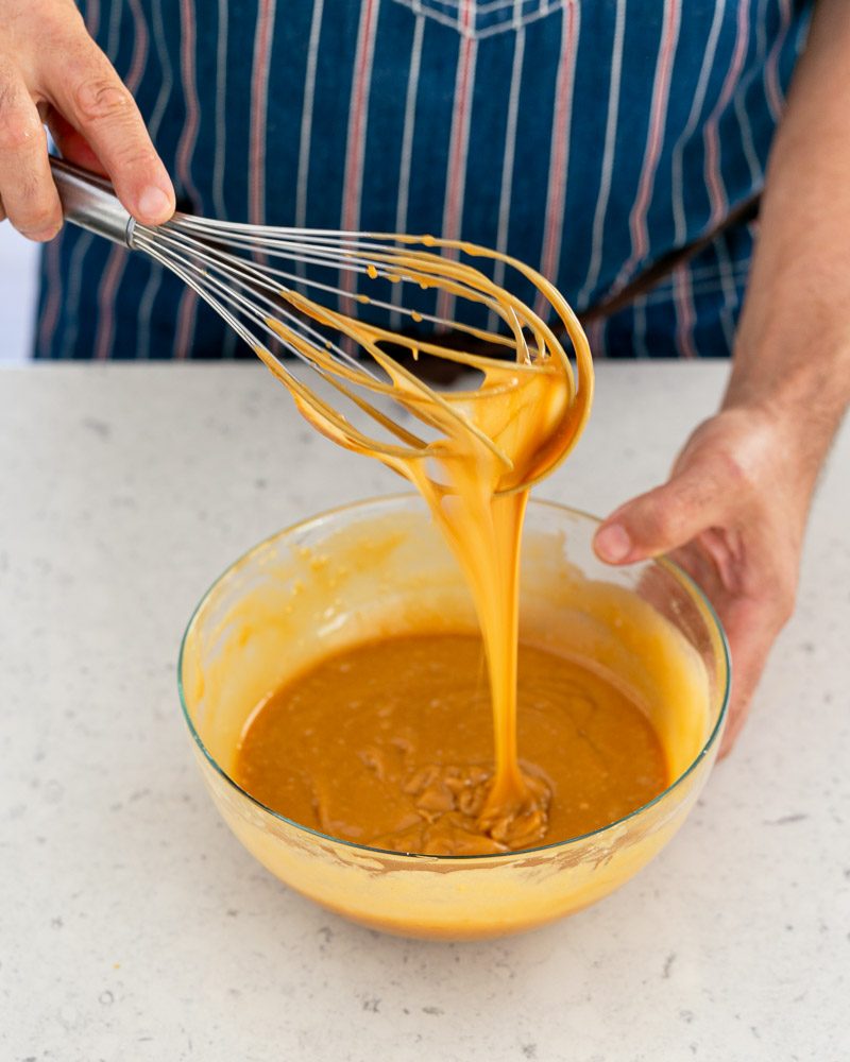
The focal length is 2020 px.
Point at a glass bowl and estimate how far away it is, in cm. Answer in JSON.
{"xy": [429, 593], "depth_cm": 89.9}
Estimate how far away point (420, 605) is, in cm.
89.6
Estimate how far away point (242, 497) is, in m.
0.99
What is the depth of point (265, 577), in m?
0.86
